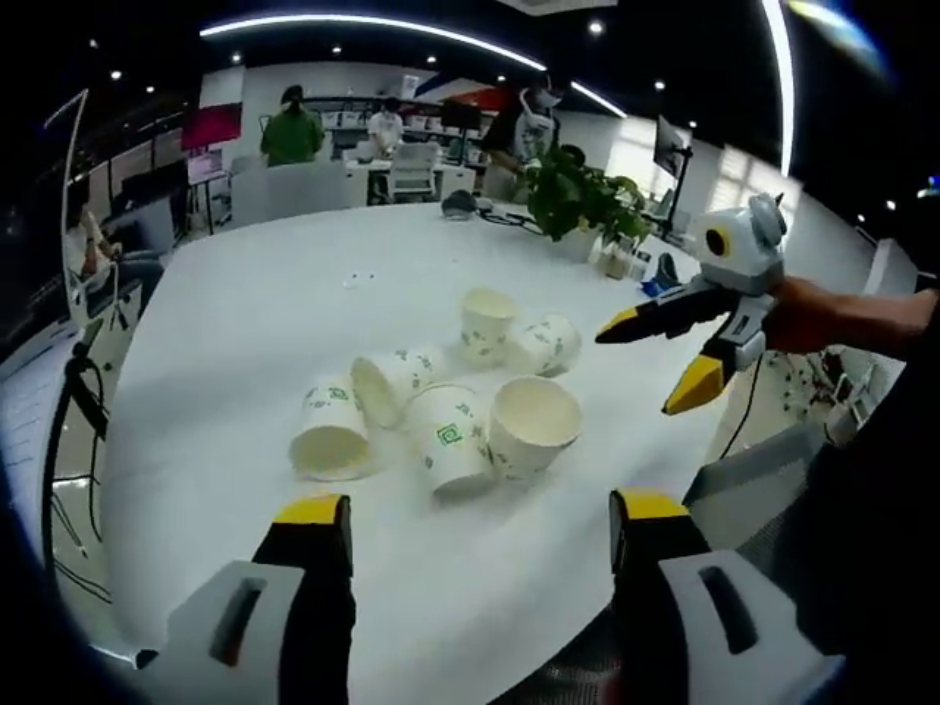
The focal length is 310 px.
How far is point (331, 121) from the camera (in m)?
3.241
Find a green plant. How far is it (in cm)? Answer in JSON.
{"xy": [573, 197], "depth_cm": 68.5}
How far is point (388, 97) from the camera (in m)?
3.574
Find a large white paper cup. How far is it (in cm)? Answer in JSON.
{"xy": [533, 414], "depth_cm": 25.8}
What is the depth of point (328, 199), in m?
0.906
